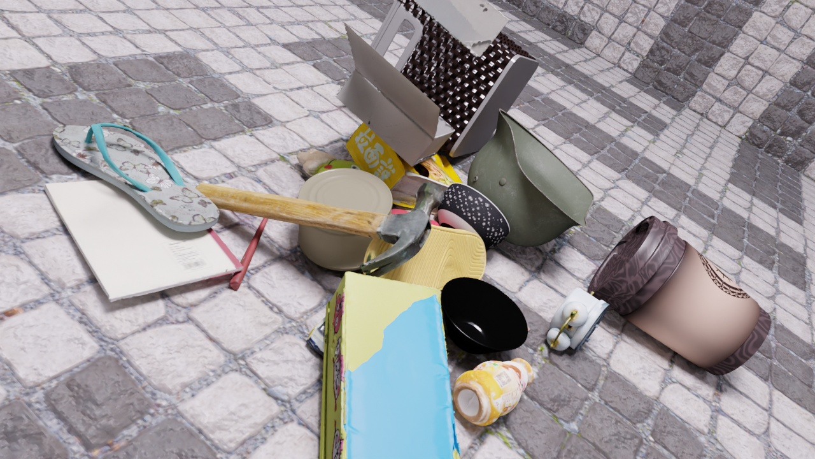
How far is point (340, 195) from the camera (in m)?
0.752
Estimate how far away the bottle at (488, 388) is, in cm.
68.5
